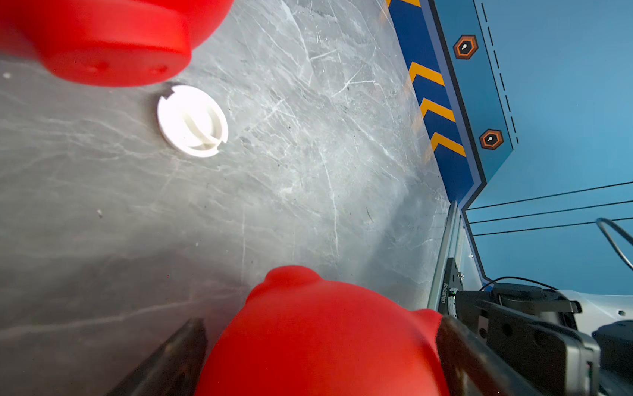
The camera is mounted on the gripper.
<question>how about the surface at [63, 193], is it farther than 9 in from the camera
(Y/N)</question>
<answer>N</answer>
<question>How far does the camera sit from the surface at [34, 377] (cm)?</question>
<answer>8.5 cm</answer>
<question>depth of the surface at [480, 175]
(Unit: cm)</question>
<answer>59.9 cm</answer>
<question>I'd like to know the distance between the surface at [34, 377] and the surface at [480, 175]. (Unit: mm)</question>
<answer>720 mm</answer>
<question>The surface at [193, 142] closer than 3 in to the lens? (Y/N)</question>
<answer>N</answer>
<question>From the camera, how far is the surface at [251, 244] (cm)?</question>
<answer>15.5 cm</answer>
